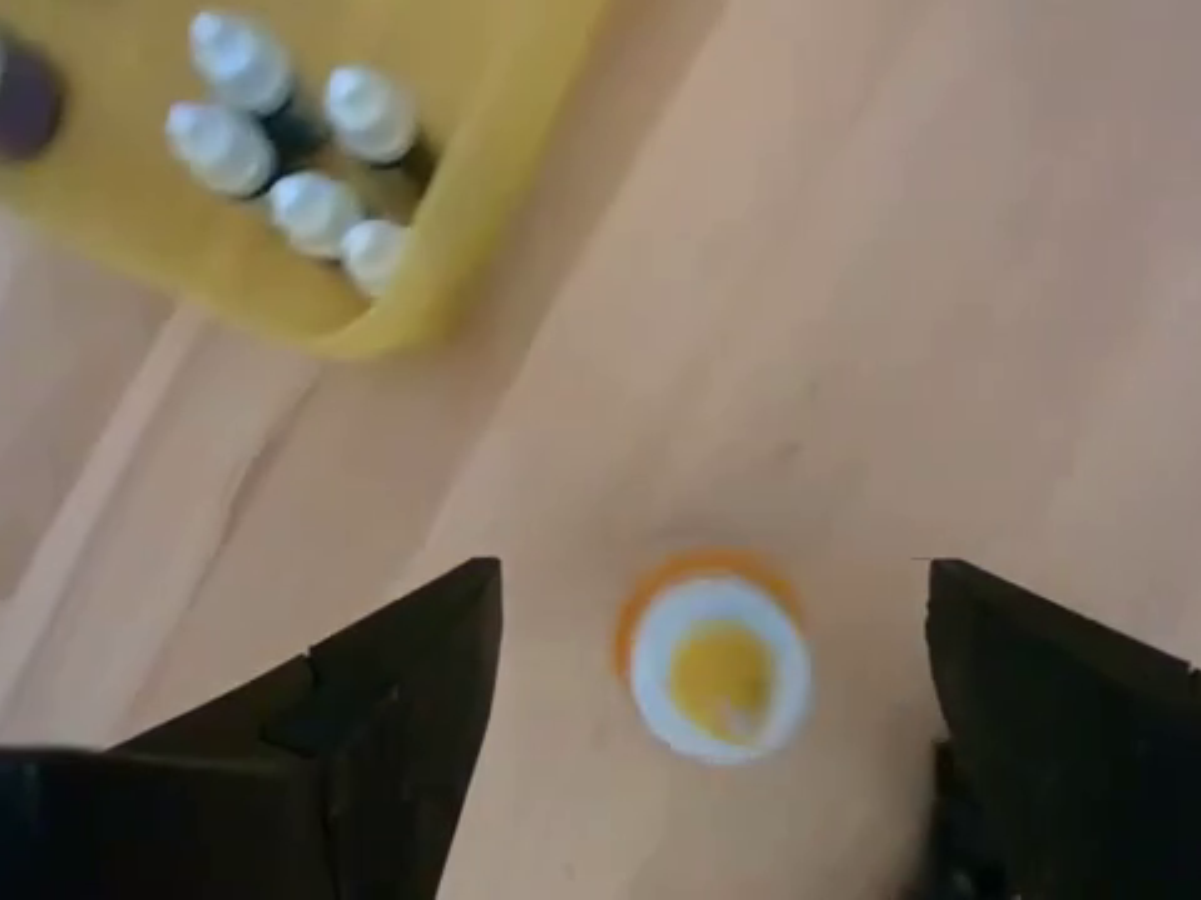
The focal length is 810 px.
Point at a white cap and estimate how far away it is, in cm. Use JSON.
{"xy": [369, 103], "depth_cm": 19.0}
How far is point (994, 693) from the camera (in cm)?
8.0
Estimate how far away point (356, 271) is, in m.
0.182
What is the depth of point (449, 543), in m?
0.224
